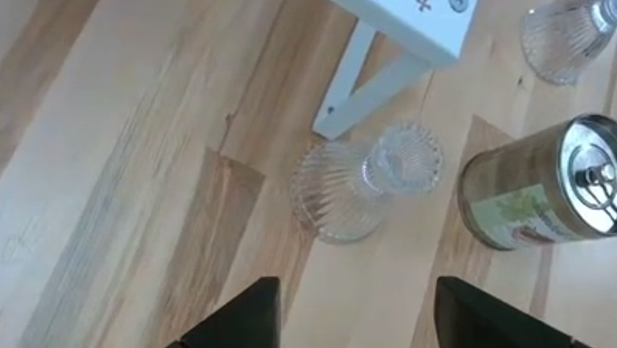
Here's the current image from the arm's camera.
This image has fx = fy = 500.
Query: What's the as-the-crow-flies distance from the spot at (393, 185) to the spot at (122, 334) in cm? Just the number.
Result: 16.1
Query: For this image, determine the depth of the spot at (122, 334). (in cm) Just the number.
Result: 25.9
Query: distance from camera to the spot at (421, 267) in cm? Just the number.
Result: 33.2
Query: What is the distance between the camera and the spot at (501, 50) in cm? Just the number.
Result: 42.0
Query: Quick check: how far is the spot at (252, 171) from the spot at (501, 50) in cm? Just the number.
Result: 24.3
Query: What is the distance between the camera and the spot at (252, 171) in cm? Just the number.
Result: 31.1
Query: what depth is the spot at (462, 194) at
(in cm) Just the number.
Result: 35.9
